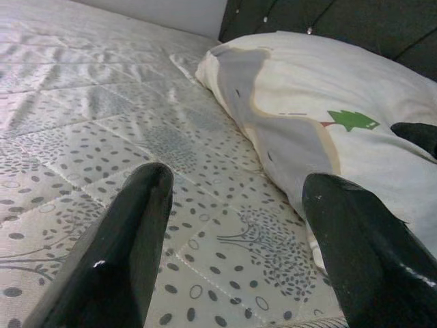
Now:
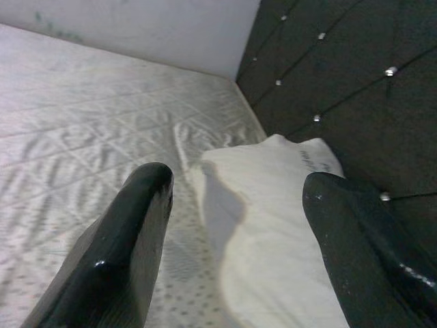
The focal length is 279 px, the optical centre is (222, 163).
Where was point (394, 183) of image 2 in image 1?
[396, 41]
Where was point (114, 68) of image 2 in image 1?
[98, 15]
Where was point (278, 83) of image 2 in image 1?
[265, 19]
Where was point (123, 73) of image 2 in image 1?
[108, 18]
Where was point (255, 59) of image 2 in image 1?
[237, 11]
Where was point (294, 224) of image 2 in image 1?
[320, 43]
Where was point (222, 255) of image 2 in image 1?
[251, 85]
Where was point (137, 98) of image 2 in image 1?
[128, 33]
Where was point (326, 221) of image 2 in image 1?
on the gripper
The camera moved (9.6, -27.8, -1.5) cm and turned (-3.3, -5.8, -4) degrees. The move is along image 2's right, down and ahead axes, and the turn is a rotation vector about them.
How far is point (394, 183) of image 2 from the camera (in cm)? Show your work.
In image 1: (396, 41)
Lens distortion: small
With the camera's turn undone = (396, 41) rotated by (3.3, 5.8, 4) degrees = (454, 26)
Parallax in y = 26 - 183 = -157 px
Pixels from centre = 26 - 163 = -137 px
Depth = (focal length * move down - pixels from centre * move ahead) / parallax = (279 * (-27.8) - (-137) * (-1.5)) / (-157) = (-7756.2 - 205.5) / (-157) = -7961.7 / (-157) = 50.7 cm
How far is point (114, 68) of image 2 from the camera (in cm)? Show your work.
In image 1: (98, 15)
Lens distortion: small
With the camera's turn undone = (98, 15) rotated by (3.3, 5.8, 4) degrees = (138, -8)
Parallax in y = -8 - 68 = -76 px
Pixels from centre = -8 - 163 = -171 px
Depth = (focal length * move down - pixels from centre * move ahead) / parallax = (279 * (-27.8) - (-171) * (-1.5)) / (-76) = (-7756.2 - 256.5) / (-76) = -8012.7 / (-76) = 105.4 cm
